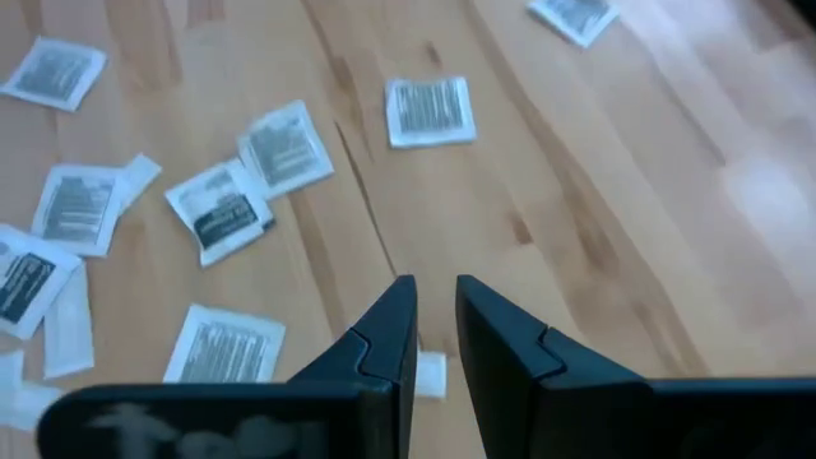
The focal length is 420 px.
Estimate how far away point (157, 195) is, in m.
0.258
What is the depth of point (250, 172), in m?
0.263
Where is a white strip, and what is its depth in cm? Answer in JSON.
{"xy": [69, 330], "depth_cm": 23.0}
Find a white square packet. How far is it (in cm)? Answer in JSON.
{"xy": [55, 75], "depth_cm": 28.7}
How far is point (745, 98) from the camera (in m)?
0.289
